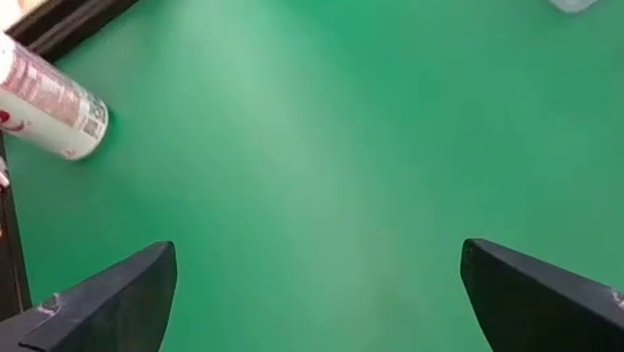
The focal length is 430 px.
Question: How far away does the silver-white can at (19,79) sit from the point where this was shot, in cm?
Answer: Roughly 31.2 centimetres from the viewpoint.

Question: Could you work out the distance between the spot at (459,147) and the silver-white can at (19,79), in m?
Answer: The distance is about 0.321 metres.

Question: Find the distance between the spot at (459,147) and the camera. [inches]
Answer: The camera is 11.6 inches from the spot at (459,147).

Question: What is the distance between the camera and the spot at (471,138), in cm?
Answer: I'd estimate 29.5 centimetres.

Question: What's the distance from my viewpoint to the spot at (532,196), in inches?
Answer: 10.6 inches or so.

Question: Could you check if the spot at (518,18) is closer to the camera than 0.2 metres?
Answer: no

